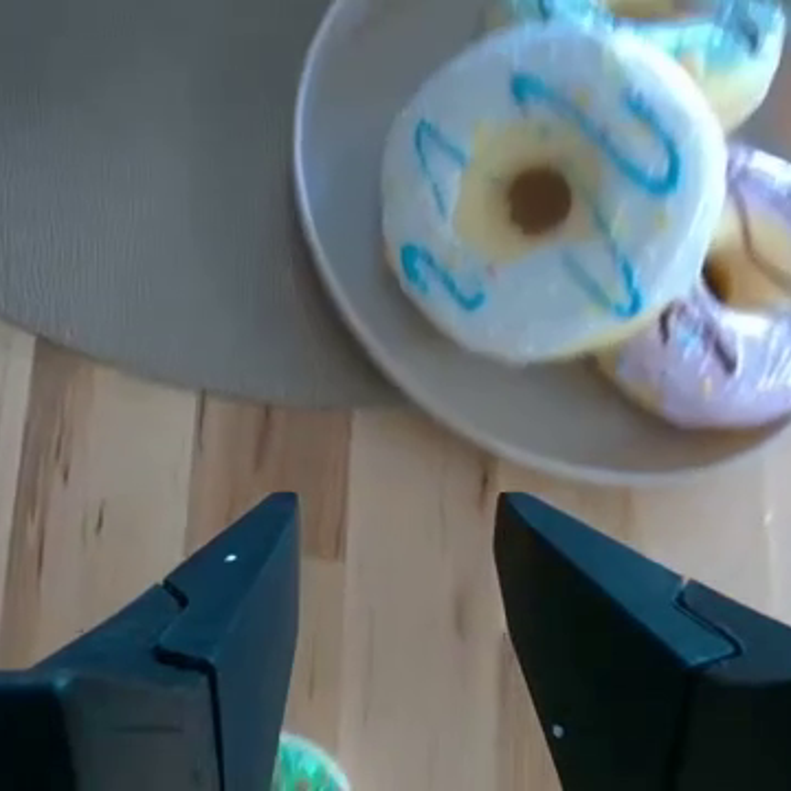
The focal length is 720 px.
How far does the TCP still need to travel forward to reach the level of the plate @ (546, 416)? Answer: About 0.092 meters.
Fingers closer to the yellow mini donut @ (741, 53) or the pink mini donut @ (728, 365)? Answer: The pink mini donut.
In the left-right direction, how far is the plate from the fingers? Answer: 0.048 meters to the right.
